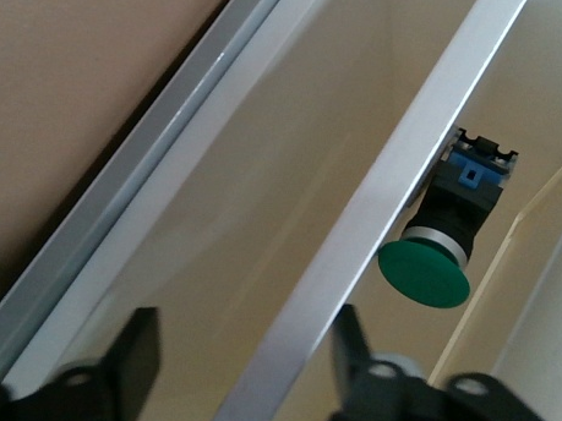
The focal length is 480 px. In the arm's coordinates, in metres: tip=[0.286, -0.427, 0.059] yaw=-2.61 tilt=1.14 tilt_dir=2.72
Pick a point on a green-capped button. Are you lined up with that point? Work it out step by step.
Green-capped button: at (415, 267)
Going straight down, the gripper lands at: (177, 272)
Offset right in the picture ≈ 0.073 m
Offset up in the picture ≈ -0.035 m
Picture right, in the arm's axes = (cos(yaw), sin(yaw)) = (cos(-2.61), sin(-2.61)) = (-0.862, -0.507)
Picture up, in the arm's axes = (-sin(yaw), cos(yaw)) = (0.507, -0.862)
Move = offset right · picture right + offset up · picture up = 0.073 · (-0.862, -0.507) + (-0.035) · (0.507, -0.862) = (-0.081, -0.007) m
New position = tip + move = (0.286, -0.427) + (-0.081, -0.007) = (0.205, -0.434) m
Distance to move = √((-0.081)² + (-0.007)²) = 0.081 m
Lined up (within 0.02 m)? 0.081 ≥ 0.02, so no
